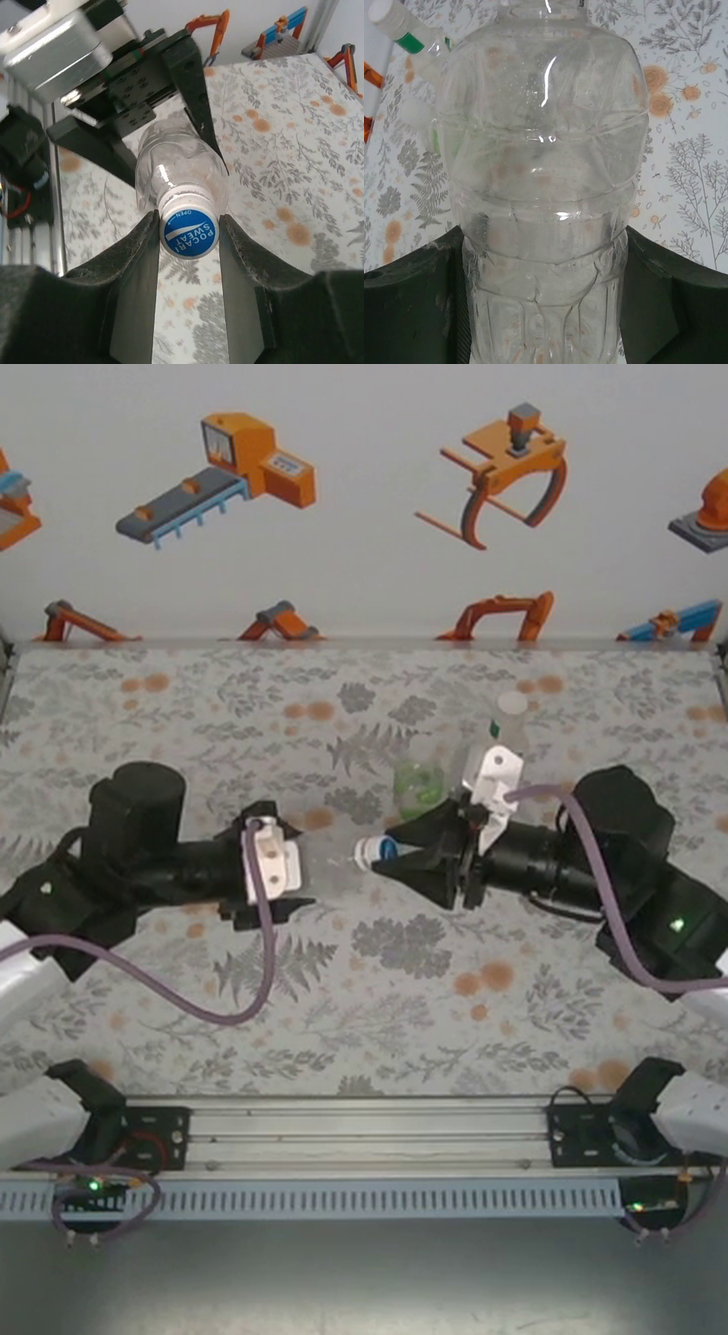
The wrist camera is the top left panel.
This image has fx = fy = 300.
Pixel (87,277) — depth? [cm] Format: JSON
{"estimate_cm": 3.4}

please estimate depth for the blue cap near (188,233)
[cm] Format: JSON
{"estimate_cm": 11.5}

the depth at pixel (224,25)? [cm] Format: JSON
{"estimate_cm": 76.0}

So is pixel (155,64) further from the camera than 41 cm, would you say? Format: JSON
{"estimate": false}

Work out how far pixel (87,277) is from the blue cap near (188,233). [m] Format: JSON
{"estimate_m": 0.082}

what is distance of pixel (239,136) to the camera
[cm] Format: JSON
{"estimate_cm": 63.1}

